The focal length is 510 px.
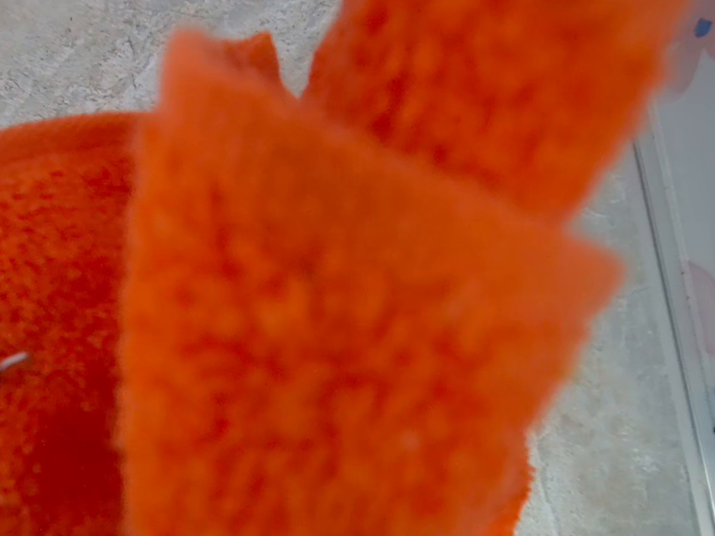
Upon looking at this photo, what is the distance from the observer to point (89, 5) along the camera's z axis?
10.02 inches

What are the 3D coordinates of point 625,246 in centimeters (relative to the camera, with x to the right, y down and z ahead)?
(14.0, -0.8, 33.5)

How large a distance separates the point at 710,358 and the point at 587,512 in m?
0.119

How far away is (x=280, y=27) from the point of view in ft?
0.922

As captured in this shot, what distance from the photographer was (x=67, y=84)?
24.6 cm

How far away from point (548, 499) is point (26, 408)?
0.945 feet

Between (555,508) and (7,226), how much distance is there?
0.991 feet

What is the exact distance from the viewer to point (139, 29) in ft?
0.854

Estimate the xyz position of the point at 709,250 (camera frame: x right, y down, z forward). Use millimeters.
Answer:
(187, -5, 354)

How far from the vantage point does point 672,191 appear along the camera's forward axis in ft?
1.206

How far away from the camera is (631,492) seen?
307 mm

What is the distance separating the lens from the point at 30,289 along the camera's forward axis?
65 millimetres

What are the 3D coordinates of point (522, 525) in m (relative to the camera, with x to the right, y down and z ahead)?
(0.083, 0.128, 0.288)

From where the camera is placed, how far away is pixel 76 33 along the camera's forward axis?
0.251m

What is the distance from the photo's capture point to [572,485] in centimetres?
29.8
